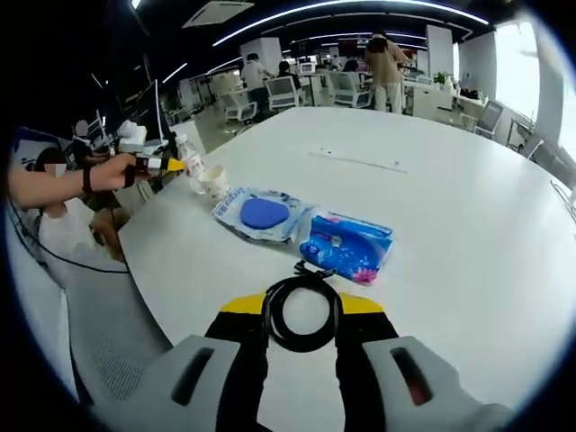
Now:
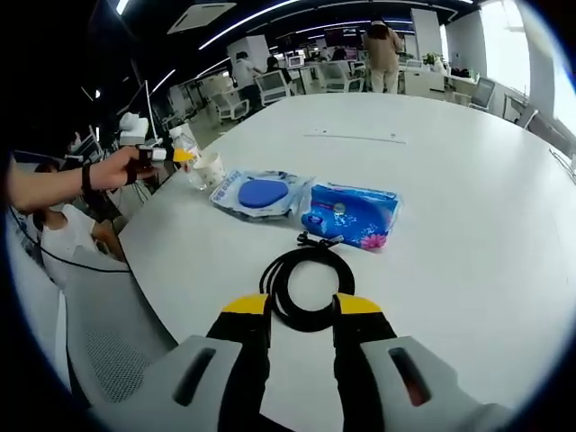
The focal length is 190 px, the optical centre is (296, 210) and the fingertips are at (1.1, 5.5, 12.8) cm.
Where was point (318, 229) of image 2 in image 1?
[314, 259]
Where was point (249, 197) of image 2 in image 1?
[251, 217]
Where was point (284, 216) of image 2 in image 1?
[284, 243]
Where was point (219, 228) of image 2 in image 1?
[220, 243]
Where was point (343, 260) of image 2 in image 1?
[335, 292]
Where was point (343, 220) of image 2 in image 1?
[339, 252]
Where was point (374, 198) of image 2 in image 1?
[370, 234]
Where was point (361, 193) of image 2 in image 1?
[358, 226]
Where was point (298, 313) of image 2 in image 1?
[292, 336]
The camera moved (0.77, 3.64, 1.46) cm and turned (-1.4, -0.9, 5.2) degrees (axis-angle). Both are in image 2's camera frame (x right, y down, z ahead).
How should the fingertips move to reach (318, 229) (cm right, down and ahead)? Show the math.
Same point in image 1: (314, 259)
Lens distortion: small
Without the rotation = (314, 259) rotated by (1.4, 0.9, -5.2) degrees = (321, 252)
Shift in y = 252 - 229 = 23 px
Pixels from centre = 252 - 210 = 42 px
Depth = (focal length * move down - pixels from centre * move ahead) / shift = (190 * 3.64 - 42 * 1.46) / 23 = (691.6 - 61.32) / 23 = 630.28 / 23 = 27.4 cm
Right of the camera = (x - centre x) * depth / focal length = (318 - 296) * 27.4 / 190 = 3.2 cm
Down from the camera = (y - centre y) * depth / focal length = (229 - 210) * 27.4 / 190 = 2.7 cm
Offset = (right, down, depth) - fingertips = (3.2, 2.7, 27.4) - (1.1, 5.5, 12.8) = (2.1, -2.8, 14.6) cm
Between the fingers? no
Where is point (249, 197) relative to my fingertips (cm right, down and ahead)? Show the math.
Same point in image 1: (251, 217)
Lens distortion: small
Without the rotation = (251, 217) rotated by (1.4, 0.9, -5.2) degrees = (255, 216)
Shift in y = 216 - 197 = 19 px
Pixels from centre = 216 - 210 = 6 px
Depth = (focal length * move down - pixels from centre * move ahead) / shift = (190 * 3.64 - 6 * 1.46) / 19 = (691.6 - 8.76) / 19 = 682.84 / 19 = 35.9 cm
Right of the camera ~ -9.1 cm
Down from the camera ~ -2.6 cm
Offset = (right, down, depth) - fingertips = (-9.1, -2.6, 35.9) - (1.1, 5.5, 12.8) = (-10.2, -8.1, 23.1) cm
Between the fingers? no
